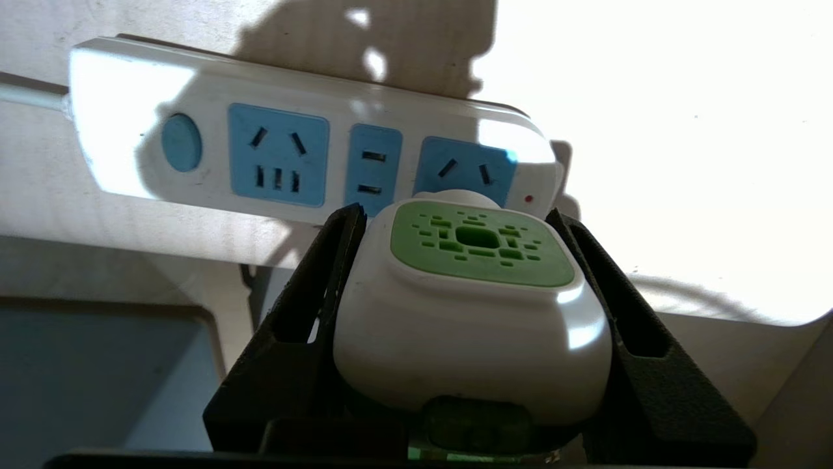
Is the breadth of the power strip smaller than 80mm? Reply YES or NO.
Answer:
YES
Check the length of the power strip. [mm] Roughly is fine. Tell me briefly.
Answer:
The estimated length of the power strip is 155mm.
What's the camera's distance to the power strip (mm)? Roughly is fine. Tell me briefly.
Answer:
Along the camera's viewing axis, the power strip is 133mm out.
